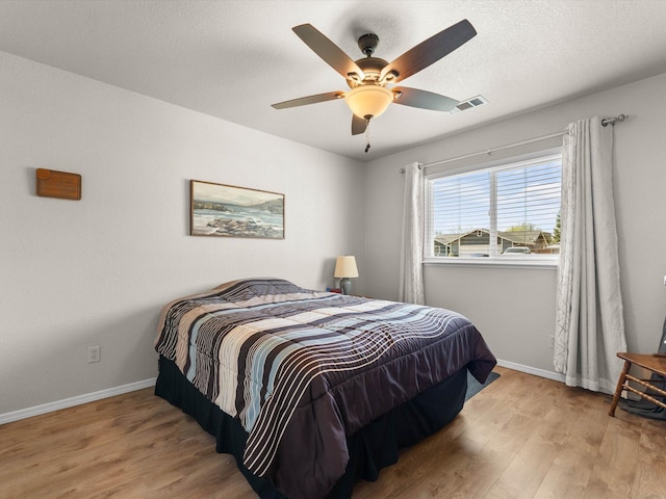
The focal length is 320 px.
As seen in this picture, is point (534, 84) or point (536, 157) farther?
point (536, 157)

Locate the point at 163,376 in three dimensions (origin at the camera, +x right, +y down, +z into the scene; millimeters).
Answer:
(-1346, 1015, 2525)

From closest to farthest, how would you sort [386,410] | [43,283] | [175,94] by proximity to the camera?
[386,410] → [43,283] → [175,94]

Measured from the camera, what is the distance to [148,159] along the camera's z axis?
2721 mm

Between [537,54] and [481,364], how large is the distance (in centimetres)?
215

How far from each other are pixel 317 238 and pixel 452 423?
98.6 inches

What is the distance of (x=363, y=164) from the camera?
4586 mm

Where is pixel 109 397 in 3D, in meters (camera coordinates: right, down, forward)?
(-1.76, 1.17, 2.50)

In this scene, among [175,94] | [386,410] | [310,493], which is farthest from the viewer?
[175,94]

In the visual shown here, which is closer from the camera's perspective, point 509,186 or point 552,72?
point 552,72

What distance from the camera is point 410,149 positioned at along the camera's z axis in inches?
159

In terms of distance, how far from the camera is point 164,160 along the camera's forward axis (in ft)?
9.22

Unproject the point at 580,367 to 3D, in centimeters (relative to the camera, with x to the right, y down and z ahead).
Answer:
(207, 99, 265)

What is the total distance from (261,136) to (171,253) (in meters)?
1.56

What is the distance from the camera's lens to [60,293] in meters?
2.32

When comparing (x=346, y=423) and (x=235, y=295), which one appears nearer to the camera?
(x=346, y=423)

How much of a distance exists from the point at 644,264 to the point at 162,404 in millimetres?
3822

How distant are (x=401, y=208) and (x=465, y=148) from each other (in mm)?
1035

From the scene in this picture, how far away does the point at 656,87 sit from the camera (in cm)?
239

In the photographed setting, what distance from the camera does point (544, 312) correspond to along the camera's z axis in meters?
2.93

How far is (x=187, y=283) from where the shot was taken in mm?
2938

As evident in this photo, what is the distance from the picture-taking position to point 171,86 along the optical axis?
8.36ft

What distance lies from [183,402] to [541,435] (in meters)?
2.38
